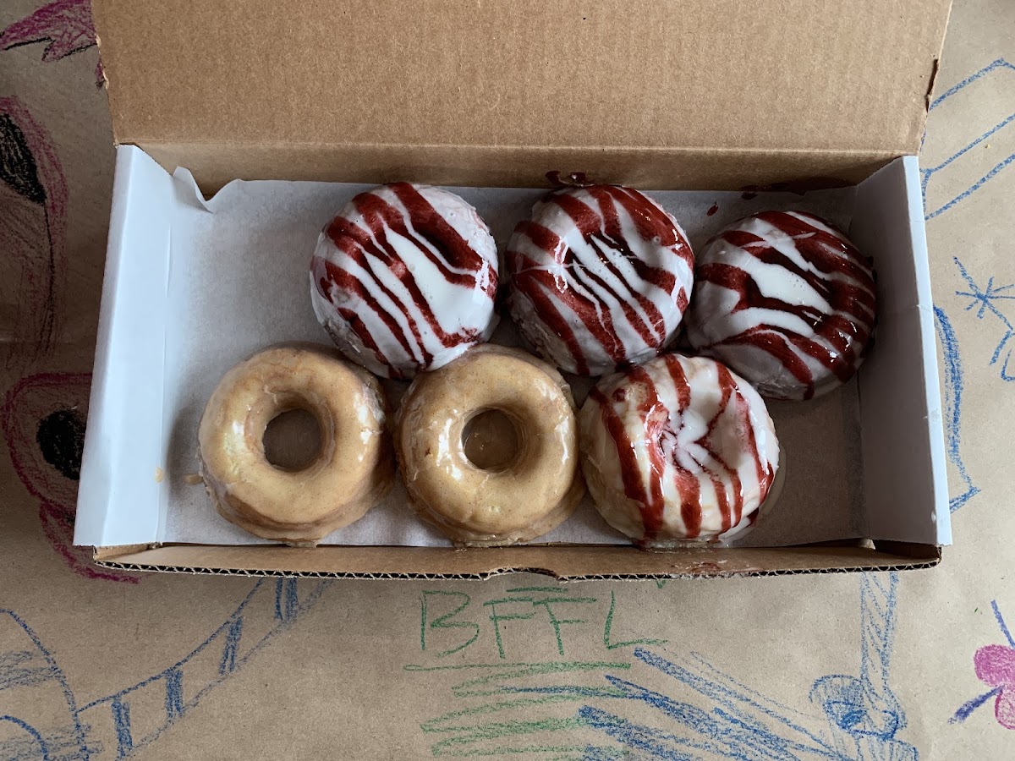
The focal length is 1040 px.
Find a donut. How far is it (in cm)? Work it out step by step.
Position in the image: (507, 475)
Edges: (472, 349), (508, 544)
Size in pixels = √((508 - 472)² + (544 - 349)²) = 198 px
Physical size ≈ 8.6 cm
Distance from the camera = focal length · physical size / size in pixels = 1040 · 8.6 / 198 = 45.2 cm
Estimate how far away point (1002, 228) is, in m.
0.507
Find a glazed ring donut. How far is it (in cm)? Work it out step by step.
Position in the image: (320, 479)
Edges: (259, 536), (331, 355)
Size in pixels = √((331 - 259)² + (536 - 355)²) = 195 px
Physical size ≈ 8.5 cm
Distance from the camera = focal length · physical size / size in pixels = 1040 · 8.5 / 195 = 45.3 cm
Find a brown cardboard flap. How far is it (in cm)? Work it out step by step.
Position in the image: (516, 561)
Edges: (96, 555), (935, 561)
Size in pixels = √((935 - 96)² + (561 - 555)²) = 839 px
Physical size ≈ 35.1 cm
Distance from the camera = focal length · physical size / size in pixels = 1040 · 35.1 / 839 = 43.5 cm
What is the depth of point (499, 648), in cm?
47.1
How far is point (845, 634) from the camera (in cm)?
47.9
